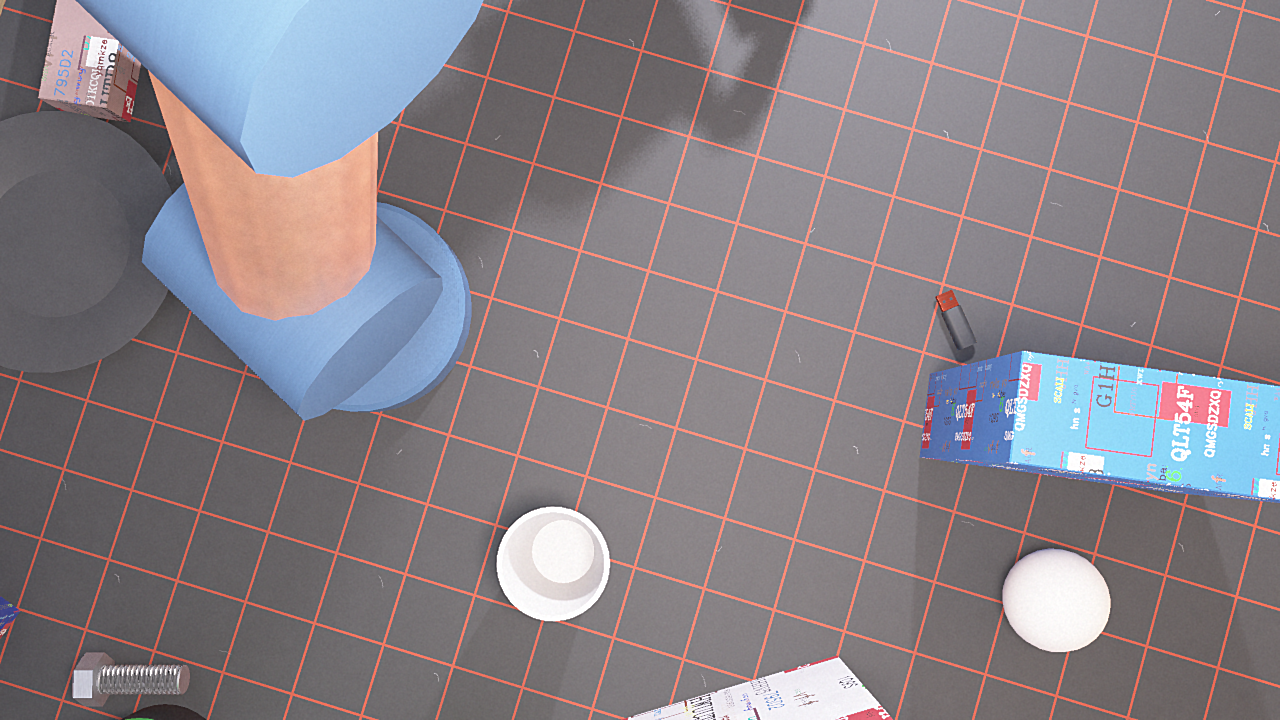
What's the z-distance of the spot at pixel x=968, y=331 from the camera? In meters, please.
0.785
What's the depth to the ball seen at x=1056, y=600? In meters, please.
0.717
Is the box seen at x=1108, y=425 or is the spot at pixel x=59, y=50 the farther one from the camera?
spot at pixel x=59, y=50
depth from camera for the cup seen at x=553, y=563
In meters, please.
0.782
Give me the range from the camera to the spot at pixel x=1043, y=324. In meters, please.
0.795
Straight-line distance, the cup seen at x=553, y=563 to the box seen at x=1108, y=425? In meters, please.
0.374
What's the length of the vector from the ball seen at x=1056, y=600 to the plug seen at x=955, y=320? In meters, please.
0.197
